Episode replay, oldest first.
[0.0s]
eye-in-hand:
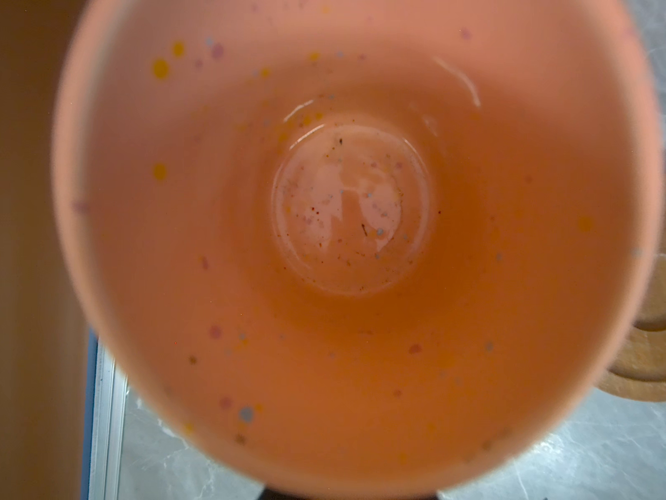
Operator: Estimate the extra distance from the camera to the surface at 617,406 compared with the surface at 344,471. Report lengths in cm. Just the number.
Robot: 9.6
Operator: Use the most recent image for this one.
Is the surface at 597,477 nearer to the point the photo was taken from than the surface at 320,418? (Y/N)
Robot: N
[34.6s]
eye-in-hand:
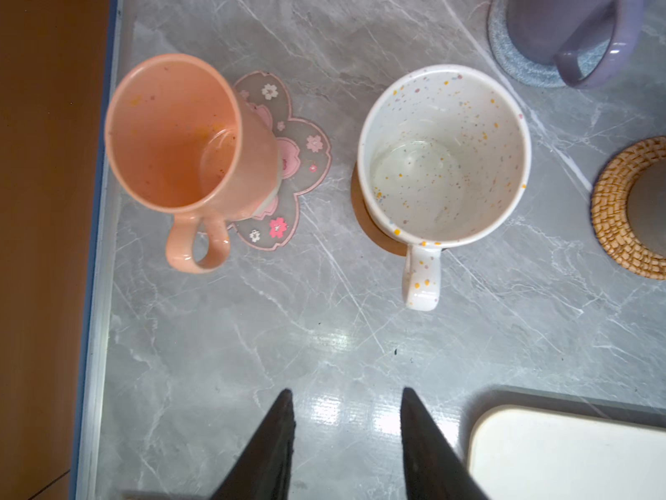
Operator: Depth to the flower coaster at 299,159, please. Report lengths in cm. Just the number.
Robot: 25.9
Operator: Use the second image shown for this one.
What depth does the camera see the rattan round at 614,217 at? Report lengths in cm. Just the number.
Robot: 21.8
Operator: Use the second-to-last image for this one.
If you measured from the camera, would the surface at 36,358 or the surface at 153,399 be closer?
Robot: surface at 153,399
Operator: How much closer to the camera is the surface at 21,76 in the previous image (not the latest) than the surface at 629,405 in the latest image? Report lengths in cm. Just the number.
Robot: 5.9
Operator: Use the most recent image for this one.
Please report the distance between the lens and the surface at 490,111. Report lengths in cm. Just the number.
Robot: 15.3
